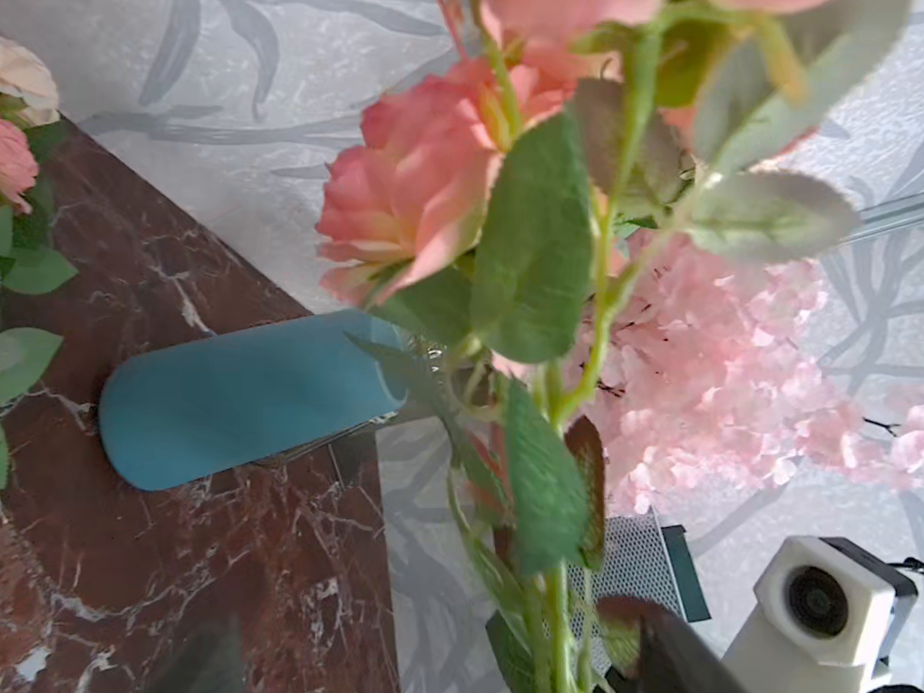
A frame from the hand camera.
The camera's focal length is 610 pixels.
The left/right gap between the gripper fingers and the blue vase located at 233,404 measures 14 cm to the left.
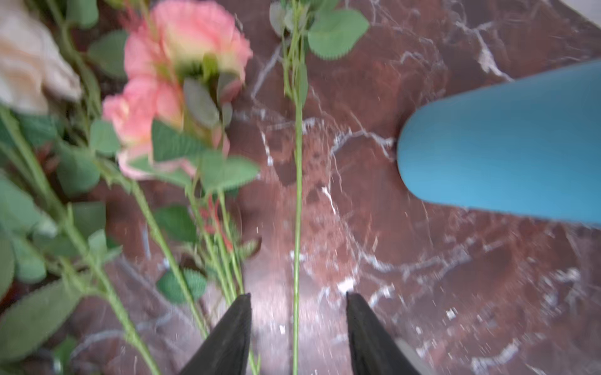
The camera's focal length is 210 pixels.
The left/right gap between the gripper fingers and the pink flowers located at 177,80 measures 8 cm to the left.
